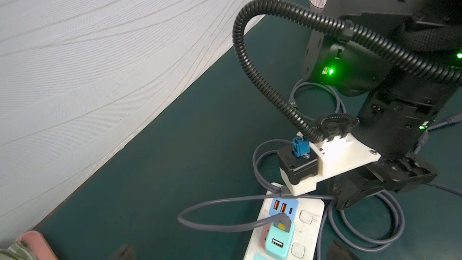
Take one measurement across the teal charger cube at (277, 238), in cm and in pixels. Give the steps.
Actual span: about 2.9 cm
Opposite edges: (267, 236), (291, 242)
Span in pixels = sqrt((291 - 267)^2 + (242 - 236)^2) = 25 px
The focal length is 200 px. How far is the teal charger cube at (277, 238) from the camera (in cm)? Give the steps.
Distance from the camera = focal length * actual span / span in pixels = 200 * 2.9 / 25 = 23.2 cm
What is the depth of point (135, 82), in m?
0.422
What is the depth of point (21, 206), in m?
0.365
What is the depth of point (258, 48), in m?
0.528
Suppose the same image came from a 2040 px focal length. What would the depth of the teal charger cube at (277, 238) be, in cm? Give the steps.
Distance from the camera = focal length * actual span / span in pixels = 2040 * 2.9 / 25 = 236.6 cm
